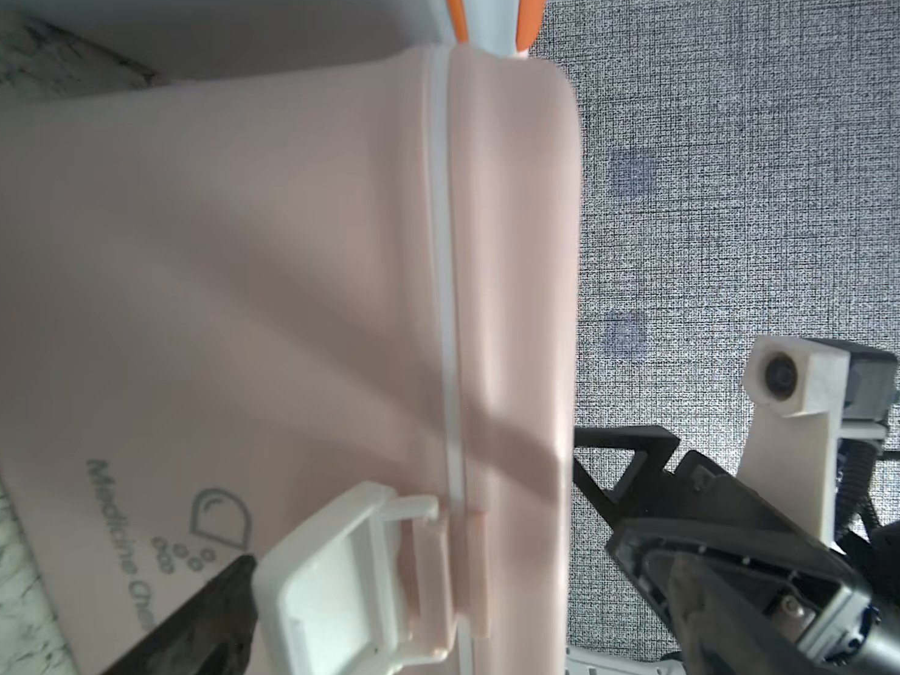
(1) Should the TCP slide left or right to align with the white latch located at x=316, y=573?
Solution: That's left.
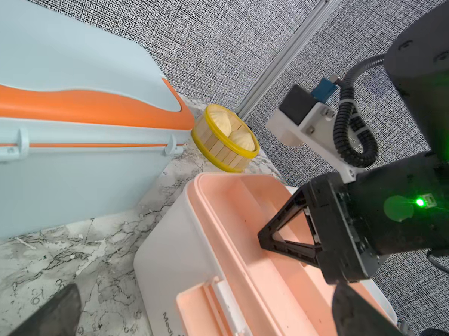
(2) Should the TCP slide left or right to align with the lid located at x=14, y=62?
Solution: That's left.
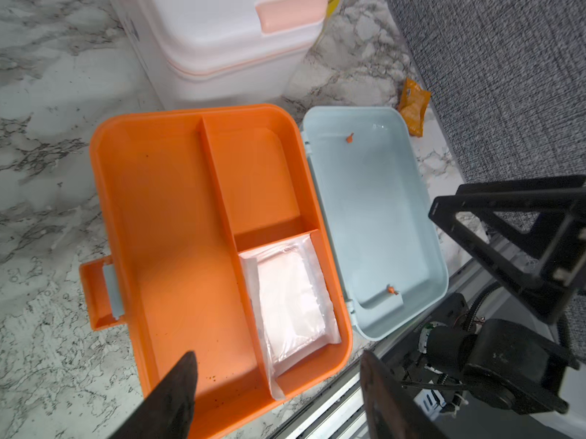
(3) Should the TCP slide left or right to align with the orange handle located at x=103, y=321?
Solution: That's left.
